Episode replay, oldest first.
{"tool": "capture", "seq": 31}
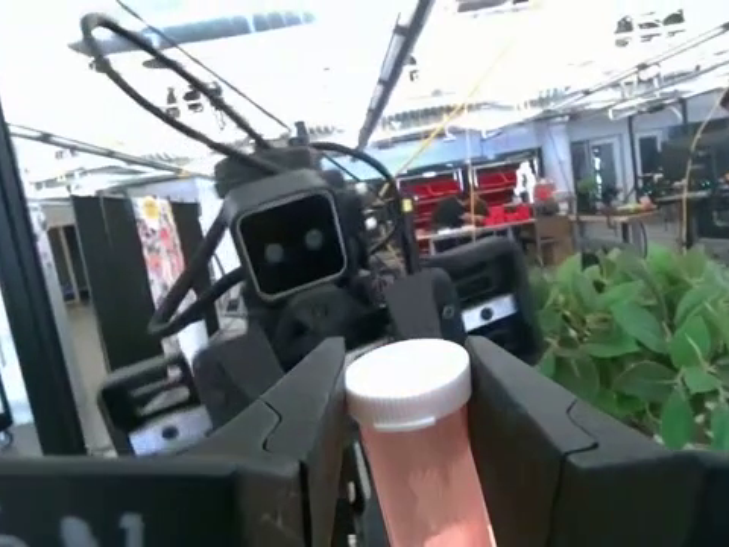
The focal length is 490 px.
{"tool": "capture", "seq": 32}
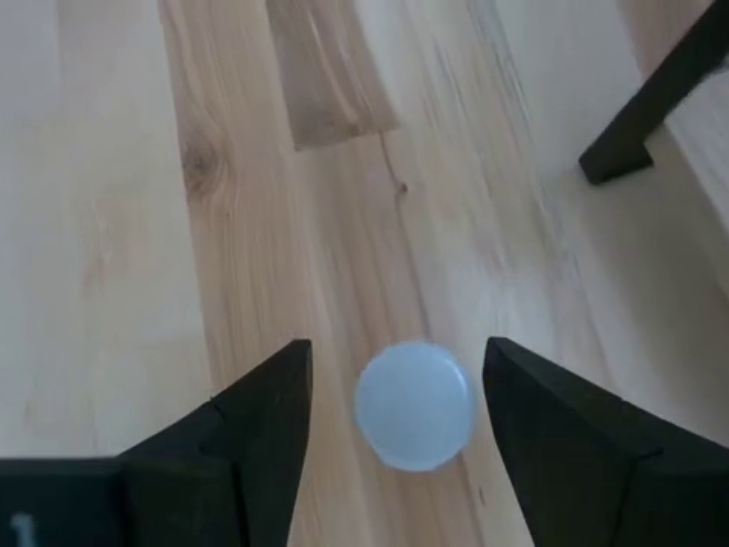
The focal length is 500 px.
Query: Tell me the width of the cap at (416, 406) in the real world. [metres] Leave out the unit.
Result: 0.026
